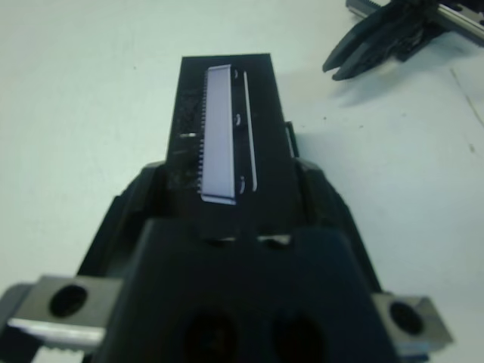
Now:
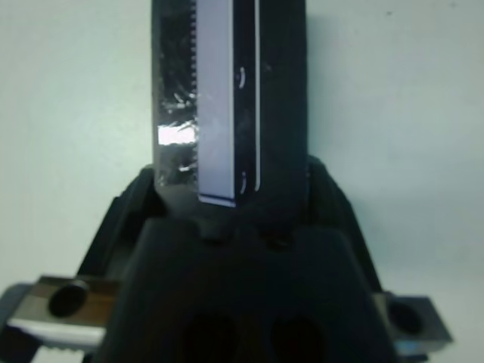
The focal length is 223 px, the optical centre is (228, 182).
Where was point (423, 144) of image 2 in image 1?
[402, 207]
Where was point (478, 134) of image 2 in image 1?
[439, 198]
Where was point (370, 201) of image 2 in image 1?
[375, 246]
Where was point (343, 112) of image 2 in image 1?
[345, 191]
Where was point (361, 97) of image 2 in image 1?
[354, 182]
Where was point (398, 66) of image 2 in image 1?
[374, 163]
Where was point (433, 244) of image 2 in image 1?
[427, 275]
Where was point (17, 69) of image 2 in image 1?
hidden
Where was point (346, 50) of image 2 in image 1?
[341, 157]
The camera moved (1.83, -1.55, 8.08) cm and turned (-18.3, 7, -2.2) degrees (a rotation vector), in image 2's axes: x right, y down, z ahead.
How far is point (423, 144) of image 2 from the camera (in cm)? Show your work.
Same point in image 1: (402, 207)
Lens distortion: small
With the camera's turn undone = (402, 207) rotated by (18.3, -7, 2.2) degrees = (364, 142)
Parallax in x = 364 - 423 = -59 px
Pixels from centre = 364 - 228 = 136 px
Depth = (focal length × move right - pixels from centre × move ahead) / parallax = (223 × 1.83 - 136 × 8.08) / (-59) = (408.09 - 1098.88) / (-59) = -690.79 / (-59) = 11.7 cm
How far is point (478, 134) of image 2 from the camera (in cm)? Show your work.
Same point in image 1: (439, 198)
Lens distortion: too large to triangulate
Depth by eye ≈ 11.0 cm
